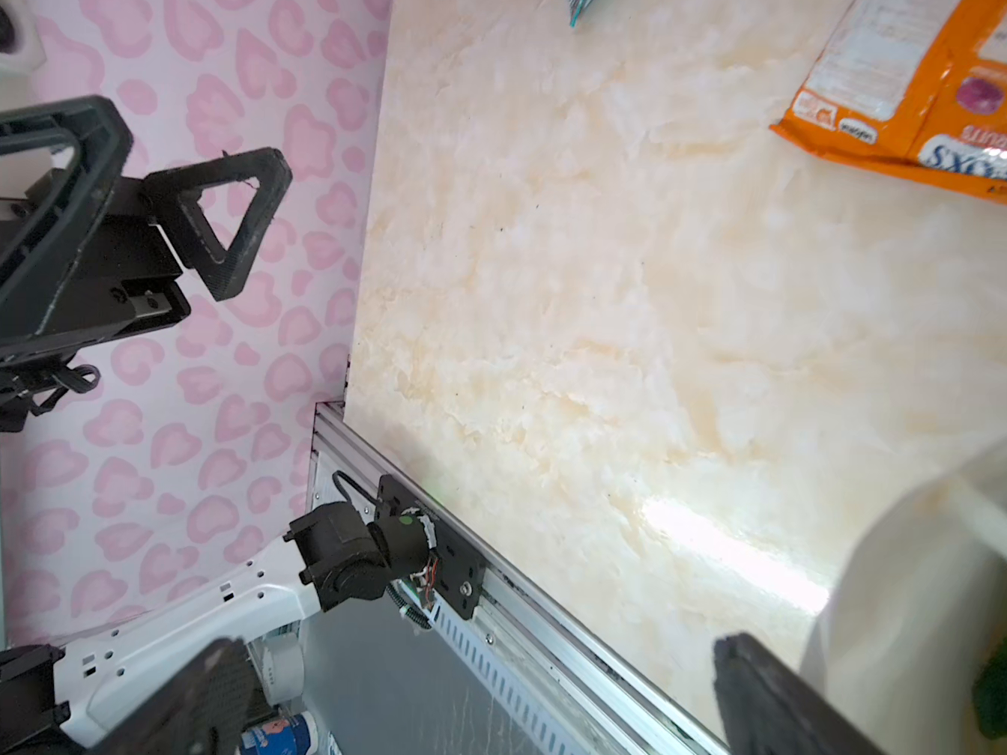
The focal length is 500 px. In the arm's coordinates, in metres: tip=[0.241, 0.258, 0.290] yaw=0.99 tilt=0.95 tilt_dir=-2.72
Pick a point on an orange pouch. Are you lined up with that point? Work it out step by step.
Orange pouch: pixel (1003, 34)
Where the gripper would land if it went straight down: (857, 469)
Gap right in the picture: about 0.057 m
Gap up in the picture: about 0.182 m
Picture right, in the arm's axes = (cos(yaw), sin(yaw)) = (cos(0.99), sin(0.99)) = (0.549, 0.836)
Picture up, in the arm's axes = (-sin(yaw), cos(yaw)) = (-0.836, 0.549)
Move = gap right * picture right + gap up * picture up = 0.057 * (0.549, 0.836) + 0.182 * (-0.836, 0.549) = (-0.121, 0.148) m
Goal = tip + move = (0.241, 0.258) + (-0.121, 0.148) = (0.120, 0.406) m
Distance to move = sqrt((-0.121)^2 + 0.148^2) = 0.191 m
Lined up (within 0.02 m)? 0.191 >= 0.02, so no
